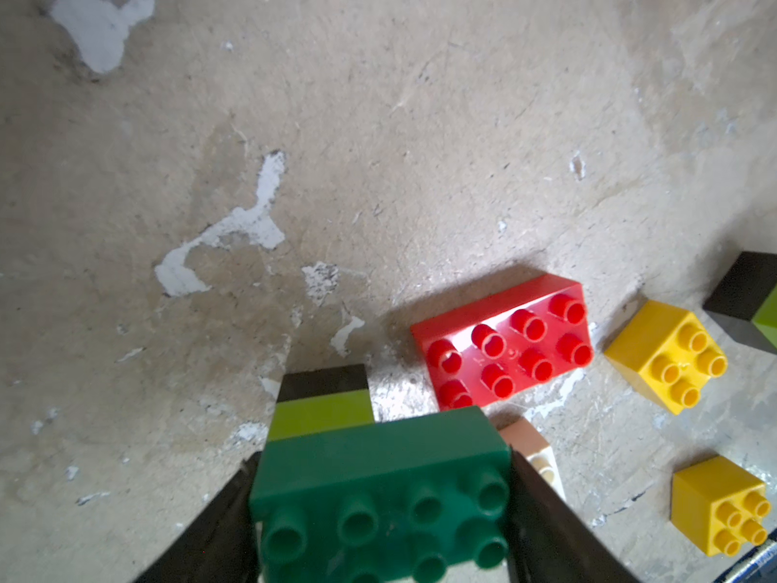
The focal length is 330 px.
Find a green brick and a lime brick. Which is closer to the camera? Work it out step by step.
Green brick: pixel (376, 503), depth ~ 7.6 cm
Lime brick: pixel (308, 416), depth ~ 10.1 cm
Compare the depths: 7.6 < 10.1
Closer to the camera: green brick
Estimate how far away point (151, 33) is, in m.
0.10
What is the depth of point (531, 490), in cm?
7.1
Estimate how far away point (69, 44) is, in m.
0.10
